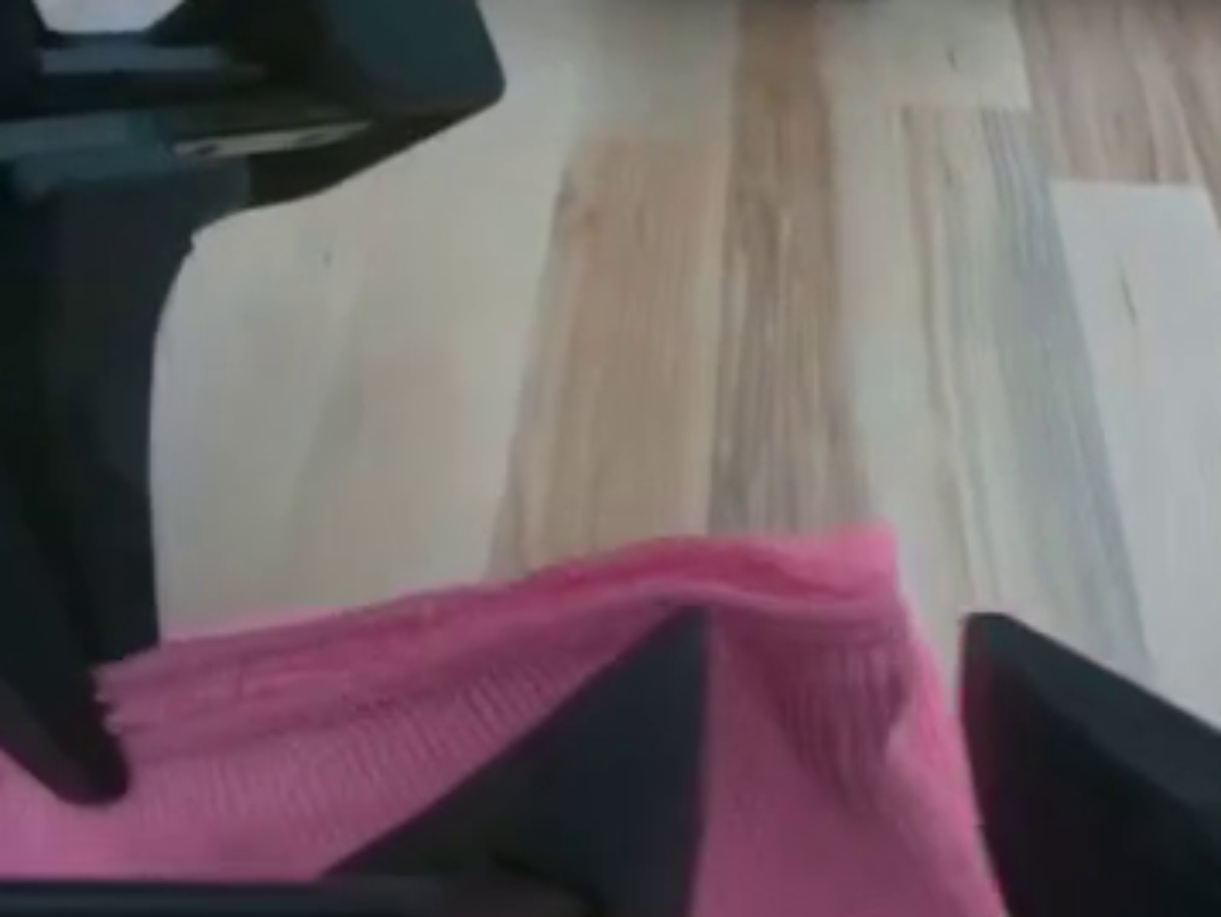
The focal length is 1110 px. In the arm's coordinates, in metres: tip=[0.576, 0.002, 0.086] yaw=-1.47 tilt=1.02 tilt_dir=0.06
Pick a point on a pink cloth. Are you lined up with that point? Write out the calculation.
Pink cloth: at (302, 727)
Where the gripper would land, going straight down: (766, 893)
Offset right in the image ≈ -0.066 m
Offset up in the image ≈ 0.012 m
Image right, in the arm's axes = (cos(yaw), sin(yaw)) = (cos(-1.47), sin(-1.47)) = (0.101, -0.995)
Image up, in the arm's axes = (-sin(yaw), cos(yaw)) = (0.995, 0.101)
Move = offset right × image right + offset up × image up = -0.066 × (0.101, -0.995) + 0.012 × (0.995, 0.101) = (0.005, 0.067) m
Target = tip + move = (0.576, 0.002) + (0.005, 0.067) = (0.581, 0.069) m
Length of the move = √(0.005² + 0.067²) = 0.067 m
Lined up (within 0.02 m)? 0.067 ≥ 0.02, so no
